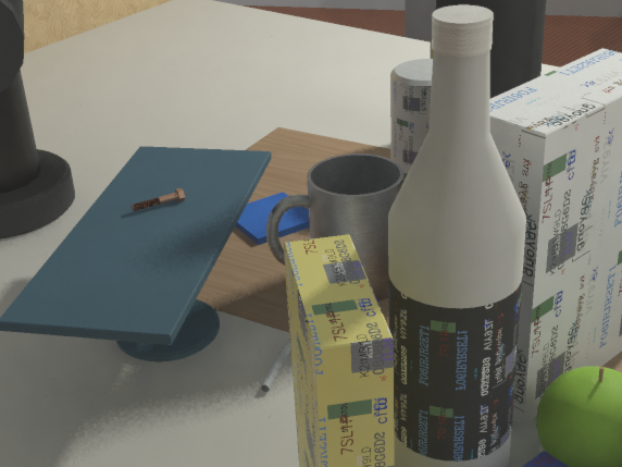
Seen from the camera, the box located at <340, 382> lies at a depth of 18.4 inches.
Seen from the camera, the spot at pixel <585, 321> lies at a depth of 26.8 inches.
Seen from the camera, the spot at pixel <97, 229> lies at a depth of 29.2 inches.
Seen from the camera, the spot at pixel <424, 110> lies at a depth of 36.1 inches.
Seen from the camera, the spot at pixel <28, 328> lies at a depth of 25.0 inches.
Seen from the camera, the spot at pixel <518, 10> lies at a depth of 30.1 inches.
The image puts the spot at pixel <602, 246> at a depth of 26.0 inches.
The distance between the lens and the spot at pixel <593, 257> is 25.8 inches.
